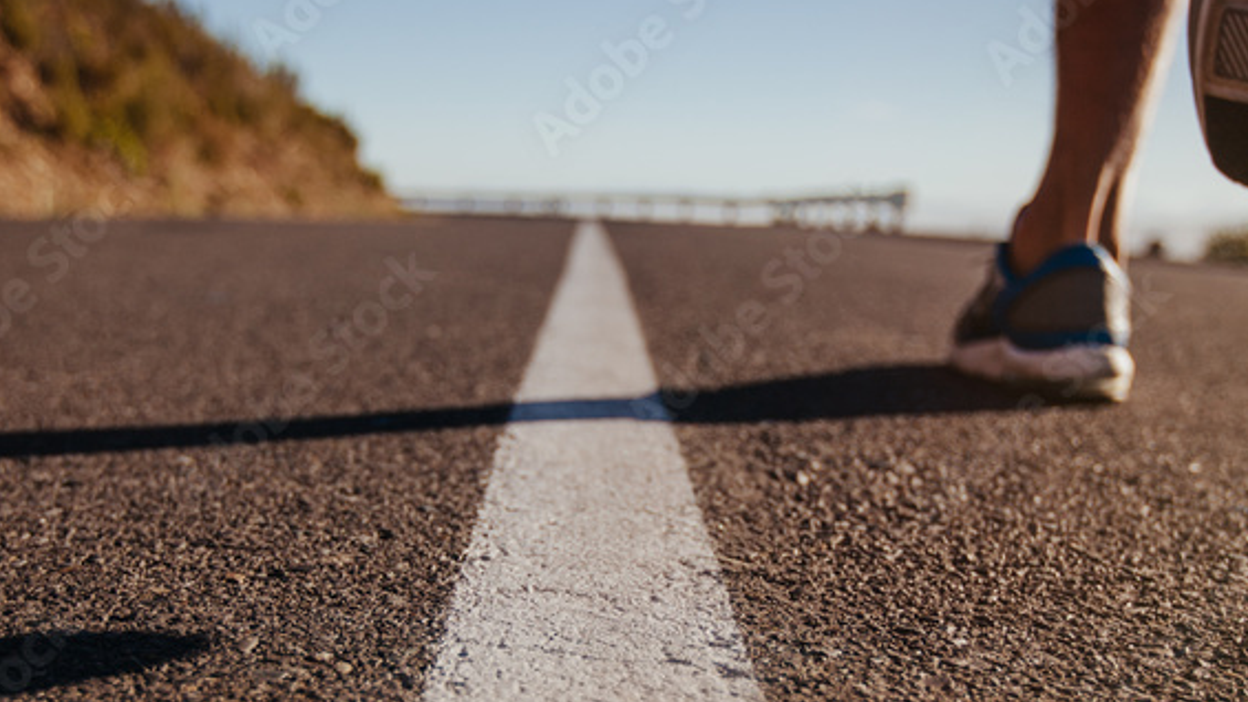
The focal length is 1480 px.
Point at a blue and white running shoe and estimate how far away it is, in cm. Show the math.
Pixel: (1052, 327)
Endpoints: (955, 330), (1129, 323)
Span in the image = √((1129 − 955)² + (330 − 323)²) = 174 px
True span ≈ 15.0 cm
Depth = focal length × true span / span in the image = 1480 × 15.0 / 174 = 127.6 cm
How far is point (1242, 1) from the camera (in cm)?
91.4
